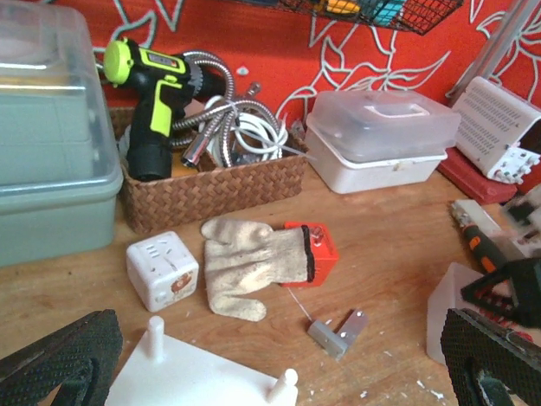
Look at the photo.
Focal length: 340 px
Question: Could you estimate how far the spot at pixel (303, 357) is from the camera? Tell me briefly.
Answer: Around 36.2 cm.

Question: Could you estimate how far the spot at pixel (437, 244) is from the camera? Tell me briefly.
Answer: Around 55.8 cm.

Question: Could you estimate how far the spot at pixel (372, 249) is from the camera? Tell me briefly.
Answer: Around 51.2 cm.

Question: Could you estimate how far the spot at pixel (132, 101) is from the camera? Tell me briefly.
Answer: Around 52.5 cm.

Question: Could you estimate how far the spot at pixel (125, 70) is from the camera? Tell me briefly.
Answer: Around 41.7 cm.

